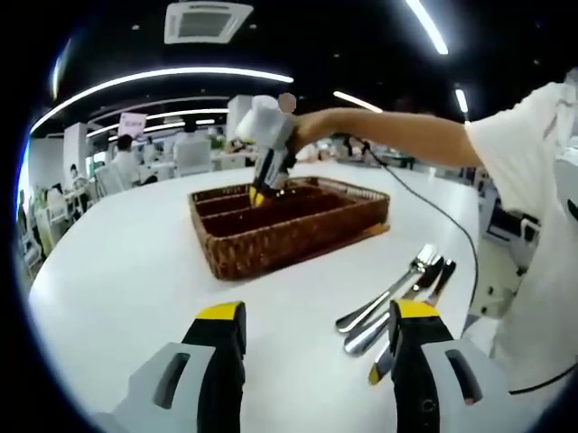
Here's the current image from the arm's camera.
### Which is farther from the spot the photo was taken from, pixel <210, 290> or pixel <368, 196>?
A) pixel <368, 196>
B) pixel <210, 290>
A) pixel <368, 196>

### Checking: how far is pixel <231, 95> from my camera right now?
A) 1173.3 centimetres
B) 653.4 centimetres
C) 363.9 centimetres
C) 363.9 centimetres

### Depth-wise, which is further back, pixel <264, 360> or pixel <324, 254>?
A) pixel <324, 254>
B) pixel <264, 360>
A) pixel <324, 254>

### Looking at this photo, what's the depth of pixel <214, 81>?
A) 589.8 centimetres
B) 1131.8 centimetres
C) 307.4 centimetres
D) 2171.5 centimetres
C) 307.4 centimetres

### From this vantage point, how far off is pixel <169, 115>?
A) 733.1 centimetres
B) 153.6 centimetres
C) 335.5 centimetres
C) 335.5 centimetres

